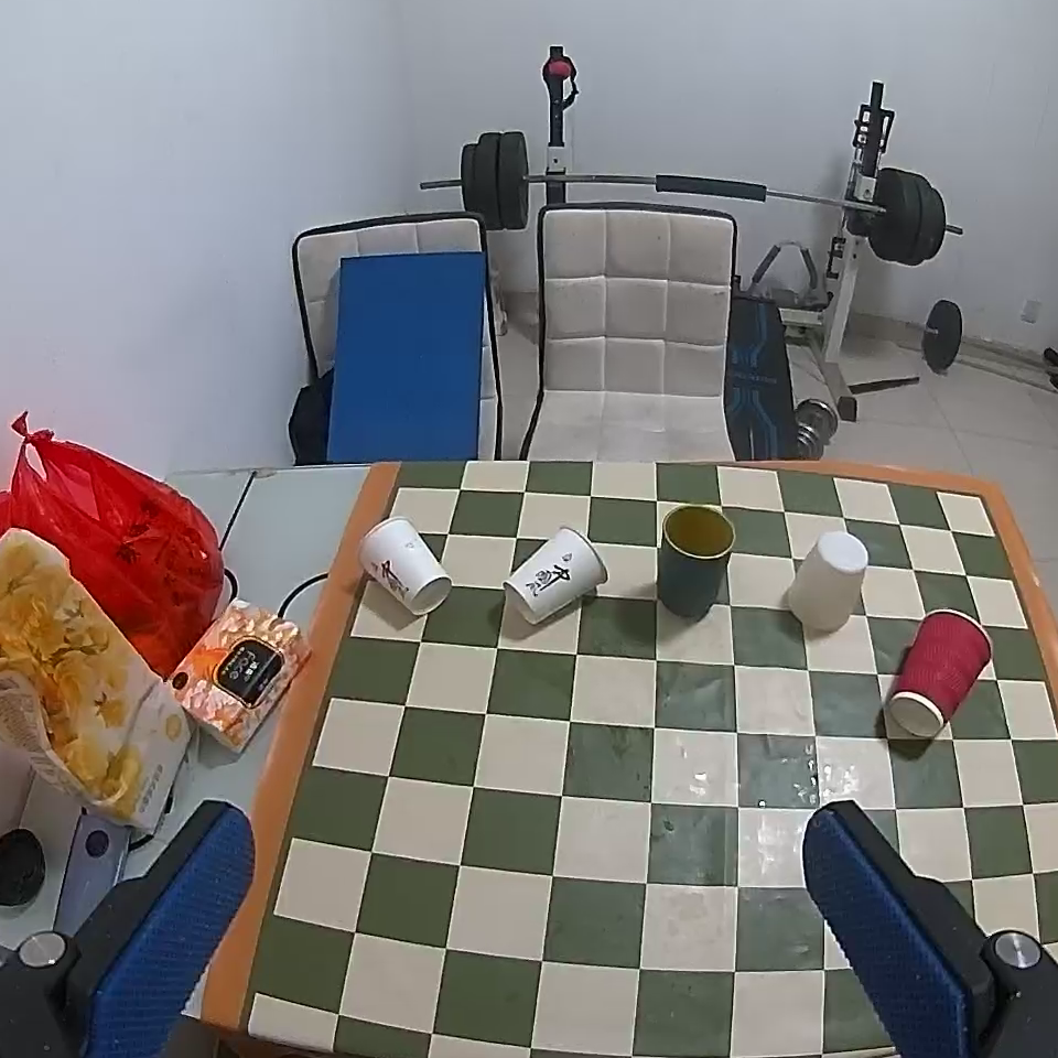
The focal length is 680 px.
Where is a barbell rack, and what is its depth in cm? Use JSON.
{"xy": [699, 187], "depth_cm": 175.1}
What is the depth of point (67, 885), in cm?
53.8
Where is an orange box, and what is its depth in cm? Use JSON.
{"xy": [240, 670], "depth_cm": 63.7}
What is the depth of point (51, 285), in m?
0.594
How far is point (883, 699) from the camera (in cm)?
64.0
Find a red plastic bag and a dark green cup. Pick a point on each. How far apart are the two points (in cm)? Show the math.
Red plastic bag: pixel (114, 532), depth ≈ 61.8 cm
Dark green cup: pixel (694, 560), depth ≈ 63.3 cm
Gap in the image plane ≈ 59.9 cm
Depth gap = 63.3 − 61.8 = 1.5 cm
Straight-line distance = √(gap in the image plane² + depth gap²) = √(59.9² + 1.5²) = 59.9 cm
